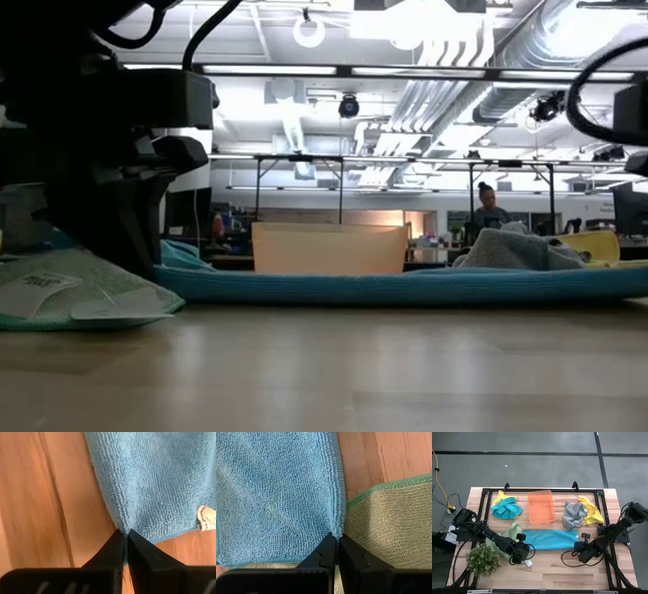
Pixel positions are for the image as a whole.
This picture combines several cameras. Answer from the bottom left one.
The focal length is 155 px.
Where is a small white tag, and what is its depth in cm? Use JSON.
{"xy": [207, 518], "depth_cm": 13.2}
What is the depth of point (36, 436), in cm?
11.7
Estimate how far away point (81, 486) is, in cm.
12.3
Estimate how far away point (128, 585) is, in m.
0.130
